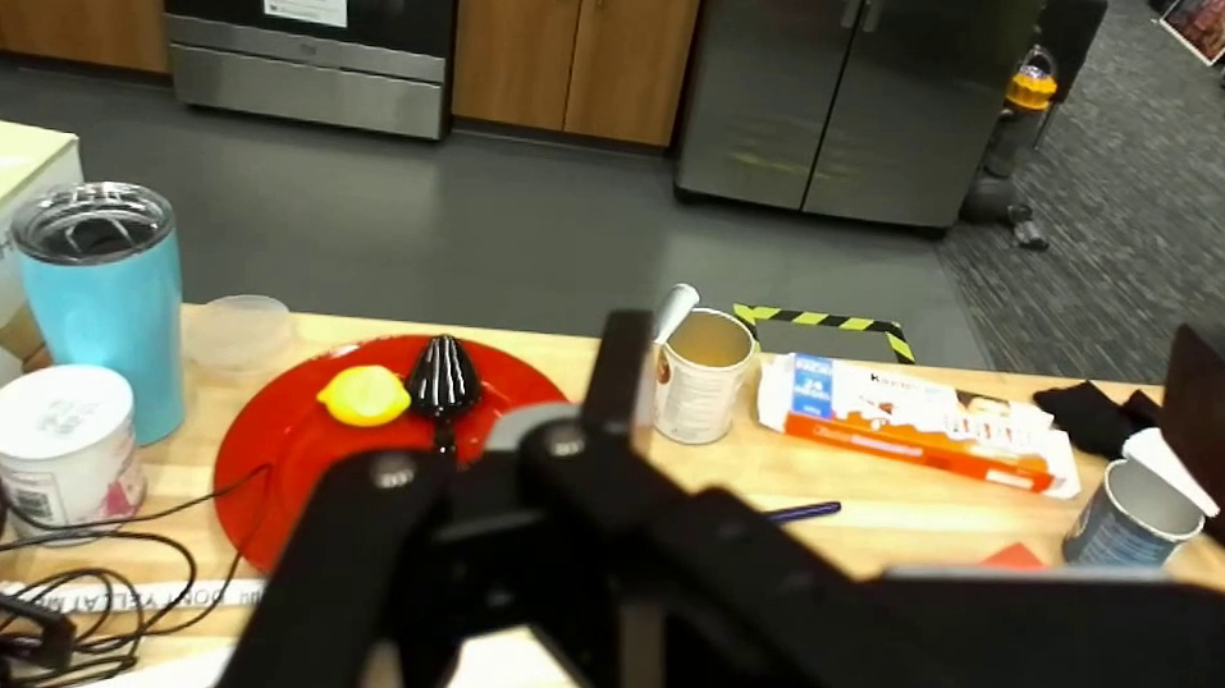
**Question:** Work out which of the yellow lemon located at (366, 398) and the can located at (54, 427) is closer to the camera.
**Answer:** can

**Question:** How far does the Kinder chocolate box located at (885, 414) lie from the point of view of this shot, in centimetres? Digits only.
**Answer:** 84.6

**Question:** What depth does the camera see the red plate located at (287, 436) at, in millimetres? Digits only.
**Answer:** 715

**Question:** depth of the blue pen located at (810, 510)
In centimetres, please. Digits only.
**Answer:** 77.0

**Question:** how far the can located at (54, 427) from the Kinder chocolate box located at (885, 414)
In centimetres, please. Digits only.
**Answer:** 61.5

